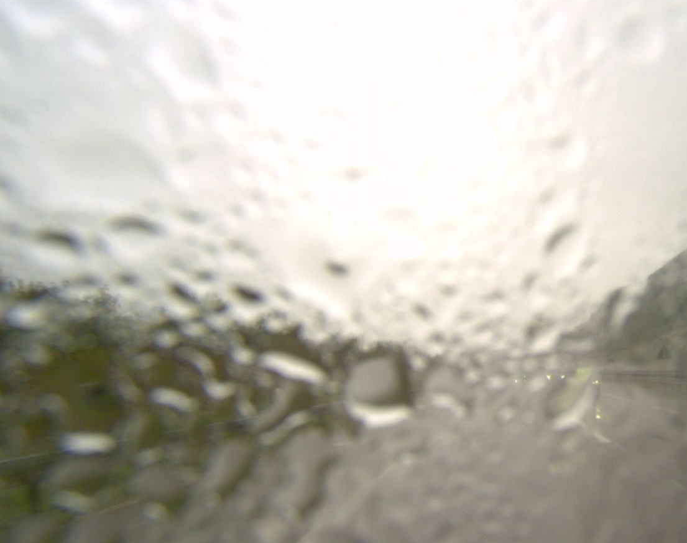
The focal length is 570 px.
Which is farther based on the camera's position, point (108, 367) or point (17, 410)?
point (108, 367)

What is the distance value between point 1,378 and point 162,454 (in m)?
7.64

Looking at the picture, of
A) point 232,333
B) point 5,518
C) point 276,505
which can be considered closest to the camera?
point 276,505

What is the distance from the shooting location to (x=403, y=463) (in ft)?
33.1

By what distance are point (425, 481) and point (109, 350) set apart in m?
15.7

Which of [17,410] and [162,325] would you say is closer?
[17,410]

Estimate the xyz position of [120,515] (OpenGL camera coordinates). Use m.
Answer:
(-2.77, -3.23, -7.98)

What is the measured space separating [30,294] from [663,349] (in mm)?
34757

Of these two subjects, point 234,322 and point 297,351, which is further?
point 297,351

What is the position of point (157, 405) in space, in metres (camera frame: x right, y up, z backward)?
(-5.12, -4.08, -18.24)

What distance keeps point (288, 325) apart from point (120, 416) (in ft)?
65.7

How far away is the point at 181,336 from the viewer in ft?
84.6

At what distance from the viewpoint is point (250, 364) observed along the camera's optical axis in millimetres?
28046

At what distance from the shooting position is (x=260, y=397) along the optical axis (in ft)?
77.6

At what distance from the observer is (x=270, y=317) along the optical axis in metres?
31.6

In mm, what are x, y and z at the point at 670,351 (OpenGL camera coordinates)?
(22827, -5193, -35180)

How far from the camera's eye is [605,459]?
8843 mm

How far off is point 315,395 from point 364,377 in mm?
12526

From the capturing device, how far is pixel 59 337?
19.6 m

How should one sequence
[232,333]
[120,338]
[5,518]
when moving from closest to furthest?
[5,518] → [120,338] → [232,333]

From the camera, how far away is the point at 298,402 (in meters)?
25.6

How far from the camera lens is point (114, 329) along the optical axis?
21.2 metres

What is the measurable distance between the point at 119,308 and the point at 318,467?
13558mm
